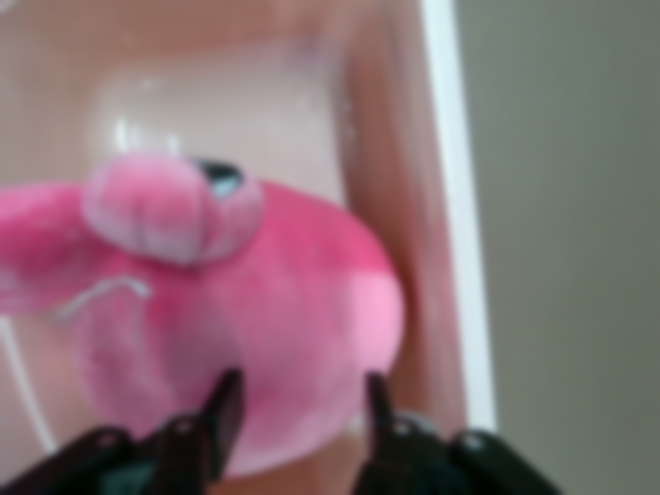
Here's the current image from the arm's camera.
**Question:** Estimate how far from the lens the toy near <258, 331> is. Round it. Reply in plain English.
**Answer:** It's roughly 17 centimeters from the lens.

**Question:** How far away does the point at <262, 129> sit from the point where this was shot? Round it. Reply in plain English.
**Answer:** 28 centimeters or so.

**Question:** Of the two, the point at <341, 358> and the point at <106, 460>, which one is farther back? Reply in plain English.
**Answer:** Probably the point at <341, 358>.

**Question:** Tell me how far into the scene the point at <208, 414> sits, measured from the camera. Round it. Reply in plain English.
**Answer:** About 12 centimeters.

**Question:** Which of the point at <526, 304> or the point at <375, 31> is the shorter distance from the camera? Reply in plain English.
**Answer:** Going with the point at <375, 31>.

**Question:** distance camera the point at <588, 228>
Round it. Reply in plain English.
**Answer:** 29 centimeters or so.

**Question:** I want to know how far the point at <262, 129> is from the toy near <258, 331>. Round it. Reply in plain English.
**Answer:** Roughly 16 centimeters.

